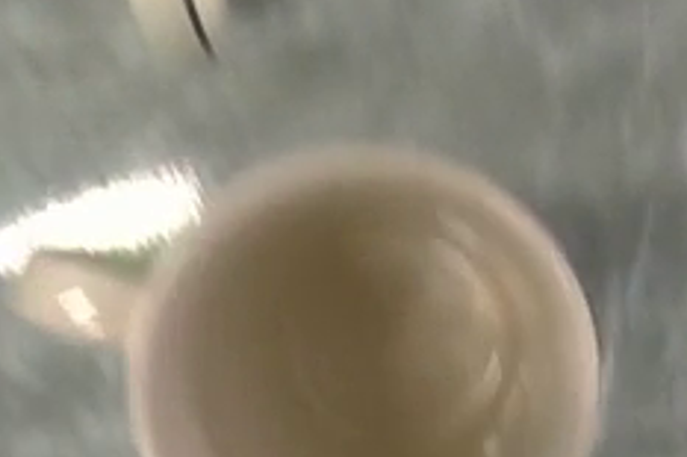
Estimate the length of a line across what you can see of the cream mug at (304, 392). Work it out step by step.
Actual size ≈ 9.3 cm
Opposite edges: (141, 455), (579, 287)
Apparent size = √((579 - 141)² + (455 - 287)²) = 469 px
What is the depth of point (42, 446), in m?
0.40
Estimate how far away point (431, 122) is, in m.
0.35
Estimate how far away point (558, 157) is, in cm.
34.6
